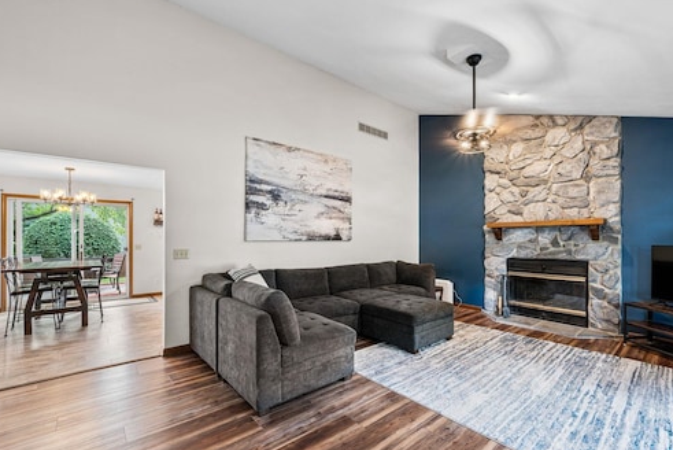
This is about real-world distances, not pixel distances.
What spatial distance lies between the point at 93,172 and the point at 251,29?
3.39 m

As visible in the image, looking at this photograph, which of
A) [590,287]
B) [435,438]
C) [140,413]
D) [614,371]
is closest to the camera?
[435,438]

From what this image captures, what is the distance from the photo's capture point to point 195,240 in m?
3.65

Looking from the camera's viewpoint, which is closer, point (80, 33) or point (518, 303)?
point (80, 33)

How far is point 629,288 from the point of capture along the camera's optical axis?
3960mm

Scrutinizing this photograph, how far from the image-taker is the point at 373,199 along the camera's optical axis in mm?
5408

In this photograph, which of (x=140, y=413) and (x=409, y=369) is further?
(x=409, y=369)

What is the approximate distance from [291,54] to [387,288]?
3494 millimetres

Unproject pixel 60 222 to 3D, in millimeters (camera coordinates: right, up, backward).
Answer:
(-5219, 30, -6516)

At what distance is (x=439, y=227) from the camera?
590 cm

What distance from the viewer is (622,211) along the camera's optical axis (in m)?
4.03

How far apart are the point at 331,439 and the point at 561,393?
1.92 meters

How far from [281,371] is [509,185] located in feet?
14.8

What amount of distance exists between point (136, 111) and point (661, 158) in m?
6.03

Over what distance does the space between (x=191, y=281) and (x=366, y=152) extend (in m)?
3.22

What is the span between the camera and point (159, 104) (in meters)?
3.44

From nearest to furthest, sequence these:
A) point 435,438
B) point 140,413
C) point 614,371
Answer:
point 435,438
point 140,413
point 614,371

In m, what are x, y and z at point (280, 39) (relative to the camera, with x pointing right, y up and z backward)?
(-0.65, 2.23, -3.99)

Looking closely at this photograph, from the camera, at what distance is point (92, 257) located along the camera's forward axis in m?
6.80

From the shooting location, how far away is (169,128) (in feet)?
11.5

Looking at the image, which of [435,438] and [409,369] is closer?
[435,438]

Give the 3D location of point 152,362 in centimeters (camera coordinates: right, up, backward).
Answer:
(-179, -136, -326)

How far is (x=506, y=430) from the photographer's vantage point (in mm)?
2039
